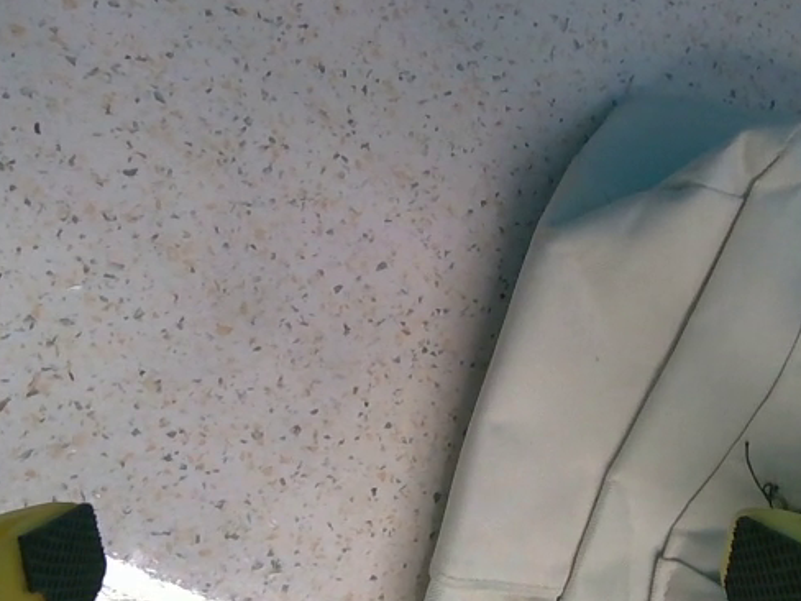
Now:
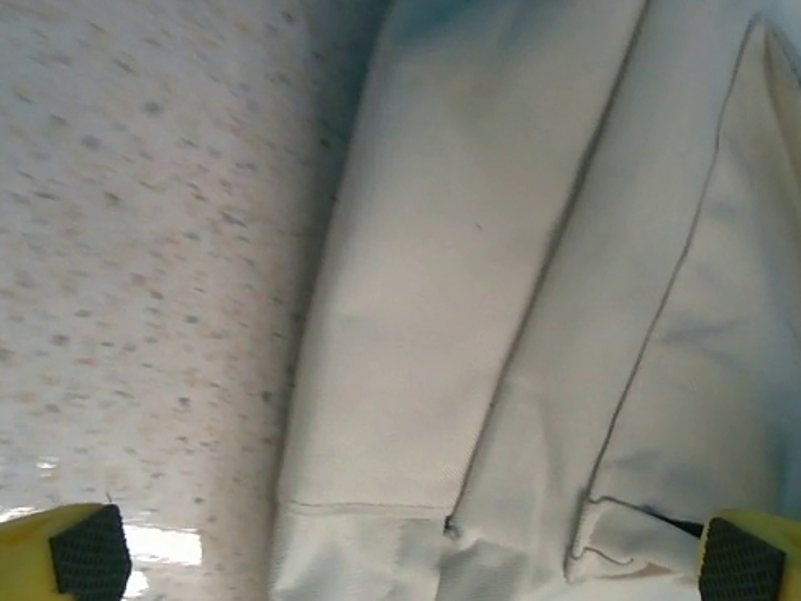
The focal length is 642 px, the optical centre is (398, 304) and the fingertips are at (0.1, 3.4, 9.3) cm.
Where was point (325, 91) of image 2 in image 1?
[506, 257]
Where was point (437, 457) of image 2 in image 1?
[553, 543]
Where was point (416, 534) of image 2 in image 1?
out of view
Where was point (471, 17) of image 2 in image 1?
[609, 212]
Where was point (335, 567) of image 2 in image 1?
out of view
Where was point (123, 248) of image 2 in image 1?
[349, 365]
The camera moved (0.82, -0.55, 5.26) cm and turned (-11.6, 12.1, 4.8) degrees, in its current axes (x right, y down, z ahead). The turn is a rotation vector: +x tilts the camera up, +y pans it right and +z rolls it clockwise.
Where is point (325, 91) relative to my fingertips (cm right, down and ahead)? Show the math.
In image 1: (506, 257)
Lens distortion: small
With the camera's turn undone = (506, 257) rotated by (11.6, -12.1, -4.8) degrees = (361, 120)
Parallax in x = 361 - 325 = 36 px
Pixels from centre = 361 - 398 = -37 px
Depth = (focal length * move right - pixels from centre * move ahead) / parallax = (642 * 0.82 - (-37) * 5.26) / 36 = (526.44 - (-194.62)) / 36 = 721.06 / 36 = 20.0 cm
Right of the camera = (x - centre x) * depth / focal length = (325 - 398) * 20.0 / 642 = -2.3 cm
Down from the camera = (y - centre y) * depth / focal length = (91 - 304) * 20.0 / 642 = -6.6 cm
Offset = (right, down, depth) - fingertips = (-2.3, -6.6, 20.0) - (0.1, 3.4, 9.3) = (-2.4, -10.0, 10.7) cm
Between the fingers? no
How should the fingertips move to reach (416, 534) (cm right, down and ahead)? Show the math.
In image 1: out of view, so can't triangulate
Estimated depth ≈ 20.2 cm
Right of the camera = (x - centre x) * depth / focal length = (416 - 398) * 20.2 / 642 = 0.6 cm
Down from the camera = (y - centre y) * depth / focal length = (534 - 304) * 20.2 / 642 = 7.2 cm
Offset = (right, down, depth) - fingertips = (0.6, 7.2, 20.2) - (0.1, 3.4, 9.3) = (0.5, 3.8, 10.9) cm
Between the fingers? no
